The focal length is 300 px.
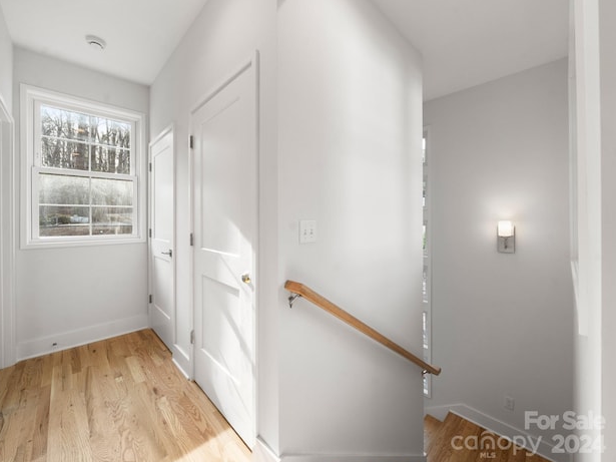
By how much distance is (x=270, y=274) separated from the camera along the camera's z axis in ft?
4.73

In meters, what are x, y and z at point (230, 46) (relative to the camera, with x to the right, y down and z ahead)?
(-0.46, -1.11, 1.77)

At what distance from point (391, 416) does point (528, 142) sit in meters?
2.62

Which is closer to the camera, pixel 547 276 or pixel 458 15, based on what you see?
pixel 458 15

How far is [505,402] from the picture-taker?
286cm

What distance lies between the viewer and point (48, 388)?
2.19m

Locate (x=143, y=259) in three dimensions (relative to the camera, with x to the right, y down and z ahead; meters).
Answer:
(-1.85, 0.32, 3.34)

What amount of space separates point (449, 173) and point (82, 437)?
3.67 meters

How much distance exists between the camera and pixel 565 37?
7.33 feet

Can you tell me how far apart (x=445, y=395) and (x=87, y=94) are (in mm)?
4907

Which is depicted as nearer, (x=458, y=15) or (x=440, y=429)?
(x=458, y=15)

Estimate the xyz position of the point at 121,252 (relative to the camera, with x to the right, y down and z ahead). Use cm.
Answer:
(-202, 23, 320)

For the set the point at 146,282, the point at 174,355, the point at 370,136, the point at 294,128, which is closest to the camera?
the point at 294,128

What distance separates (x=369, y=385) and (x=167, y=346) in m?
2.02

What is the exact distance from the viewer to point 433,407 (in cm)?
335

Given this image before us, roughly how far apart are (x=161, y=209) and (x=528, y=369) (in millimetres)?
3803

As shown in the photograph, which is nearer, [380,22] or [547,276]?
[380,22]

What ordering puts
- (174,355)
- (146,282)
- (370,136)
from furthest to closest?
(146,282), (174,355), (370,136)

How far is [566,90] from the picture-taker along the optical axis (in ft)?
8.28

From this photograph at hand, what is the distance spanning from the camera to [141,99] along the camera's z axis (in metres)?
3.28

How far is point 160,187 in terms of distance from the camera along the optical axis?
2989mm

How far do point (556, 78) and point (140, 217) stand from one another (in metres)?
4.26

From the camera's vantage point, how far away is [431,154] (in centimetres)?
334
